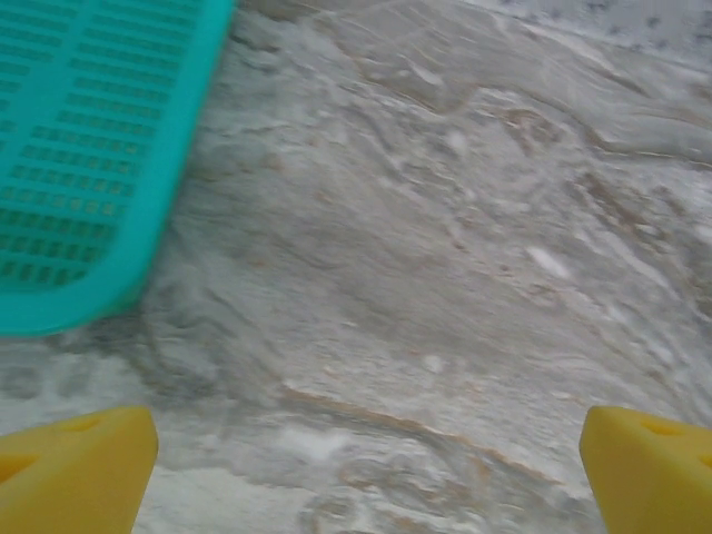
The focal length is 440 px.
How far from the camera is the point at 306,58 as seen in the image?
13.33 inches

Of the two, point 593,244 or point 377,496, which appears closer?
point 377,496

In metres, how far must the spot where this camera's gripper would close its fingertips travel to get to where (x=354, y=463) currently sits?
0.149

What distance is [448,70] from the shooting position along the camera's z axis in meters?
0.361

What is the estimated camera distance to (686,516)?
0.212ft

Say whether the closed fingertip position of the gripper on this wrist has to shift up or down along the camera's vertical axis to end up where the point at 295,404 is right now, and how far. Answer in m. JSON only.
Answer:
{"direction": "down", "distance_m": 0.038}

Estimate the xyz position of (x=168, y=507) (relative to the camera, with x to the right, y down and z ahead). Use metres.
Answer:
(-0.091, 0.113, 0.203)

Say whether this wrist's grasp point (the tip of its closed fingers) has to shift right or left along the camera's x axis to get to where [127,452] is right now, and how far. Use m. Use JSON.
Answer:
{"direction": "left", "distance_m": 0.047}

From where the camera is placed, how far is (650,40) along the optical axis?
1.423 feet

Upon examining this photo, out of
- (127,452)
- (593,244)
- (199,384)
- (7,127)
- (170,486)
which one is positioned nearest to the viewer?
(127,452)

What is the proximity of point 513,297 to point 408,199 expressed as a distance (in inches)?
3.75

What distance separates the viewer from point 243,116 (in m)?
0.305

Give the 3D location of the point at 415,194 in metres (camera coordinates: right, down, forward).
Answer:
(0.038, -0.051, 0.304)

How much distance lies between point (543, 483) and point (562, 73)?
337 millimetres

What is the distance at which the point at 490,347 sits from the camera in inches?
10.48

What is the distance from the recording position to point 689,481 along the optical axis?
64mm

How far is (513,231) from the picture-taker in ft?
1.001

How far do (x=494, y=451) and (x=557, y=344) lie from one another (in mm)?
81

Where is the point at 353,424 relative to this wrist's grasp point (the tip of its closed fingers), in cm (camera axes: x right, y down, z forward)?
(-0.6, 4.9, 14.1)

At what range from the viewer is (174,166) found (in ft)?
0.526

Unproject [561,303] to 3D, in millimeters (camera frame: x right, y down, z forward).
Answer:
(132, 24, 288)

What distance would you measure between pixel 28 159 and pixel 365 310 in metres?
0.220

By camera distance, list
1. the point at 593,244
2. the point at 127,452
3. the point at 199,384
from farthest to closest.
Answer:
the point at 593,244
the point at 199,384
the point at 127,452

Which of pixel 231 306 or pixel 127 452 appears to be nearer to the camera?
pixel 127 452

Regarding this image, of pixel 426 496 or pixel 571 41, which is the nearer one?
pixel 426 496

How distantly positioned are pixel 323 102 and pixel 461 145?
10.8 centimetres

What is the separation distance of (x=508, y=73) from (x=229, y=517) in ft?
1.254
